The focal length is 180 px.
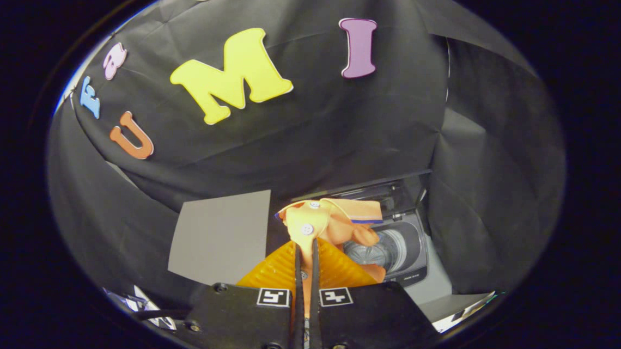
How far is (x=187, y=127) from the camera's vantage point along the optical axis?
21.97 inches

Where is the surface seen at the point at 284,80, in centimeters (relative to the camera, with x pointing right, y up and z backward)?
(-8.3, 33.7, -47.3)

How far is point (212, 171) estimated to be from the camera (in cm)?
81.0

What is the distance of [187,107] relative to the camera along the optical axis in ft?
1.58

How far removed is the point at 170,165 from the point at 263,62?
0.76m

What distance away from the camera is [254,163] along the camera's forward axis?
82.1cm

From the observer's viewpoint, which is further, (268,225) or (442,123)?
(442,123)

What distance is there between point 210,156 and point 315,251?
781mm

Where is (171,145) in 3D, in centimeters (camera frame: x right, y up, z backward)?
(-64.5, 15.4, -61.3)

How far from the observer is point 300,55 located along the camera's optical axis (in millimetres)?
400

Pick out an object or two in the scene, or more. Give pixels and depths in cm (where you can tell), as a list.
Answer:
- table (434,289)
- washing machine (405,245): 44.7 cm
- orange buttoned garment (331,221)
- open drum (383,251): 46.0 cm
- flat grey sheet (222,234): 36.2 cm

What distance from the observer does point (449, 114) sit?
0.50 meters

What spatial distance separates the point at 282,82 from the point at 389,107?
0.43 m

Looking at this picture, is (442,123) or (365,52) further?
(442,123)

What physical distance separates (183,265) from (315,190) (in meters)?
0.98

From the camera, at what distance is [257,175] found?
90.8cm

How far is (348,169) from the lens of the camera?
100.5 cm

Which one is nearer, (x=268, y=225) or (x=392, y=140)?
(x=268, y=225)
